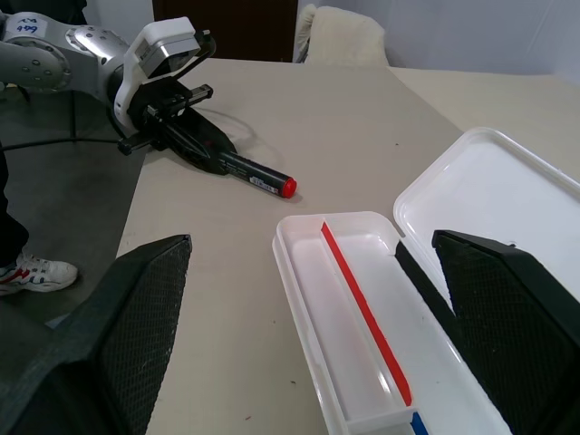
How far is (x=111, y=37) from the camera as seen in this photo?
353mm

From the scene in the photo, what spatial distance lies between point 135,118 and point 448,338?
32.8 centimetres

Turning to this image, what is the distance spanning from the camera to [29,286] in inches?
40.55

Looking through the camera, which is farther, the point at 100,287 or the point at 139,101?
the point at 139,101

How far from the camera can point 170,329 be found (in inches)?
3.35

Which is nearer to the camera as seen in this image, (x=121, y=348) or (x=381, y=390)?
(x=121, y=348)

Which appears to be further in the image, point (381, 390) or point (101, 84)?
point (101, 84)

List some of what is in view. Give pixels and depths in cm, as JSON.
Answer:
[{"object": "case tray", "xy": [304, 273], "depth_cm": 25.9}]

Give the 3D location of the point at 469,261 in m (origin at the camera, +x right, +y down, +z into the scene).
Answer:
(0.044, 0.011, 0.085)

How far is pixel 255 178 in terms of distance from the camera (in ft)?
1.082

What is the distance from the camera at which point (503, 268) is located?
0.073m

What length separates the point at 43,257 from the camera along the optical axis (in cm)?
113.3

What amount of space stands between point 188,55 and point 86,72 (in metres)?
0.118

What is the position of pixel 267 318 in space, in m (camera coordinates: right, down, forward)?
(-0.011, 0.064, 0.226)

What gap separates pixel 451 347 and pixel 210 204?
211 mm

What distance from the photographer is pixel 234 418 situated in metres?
0.179

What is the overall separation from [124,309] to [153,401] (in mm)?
25

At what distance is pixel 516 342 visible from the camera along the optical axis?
6.8 cm
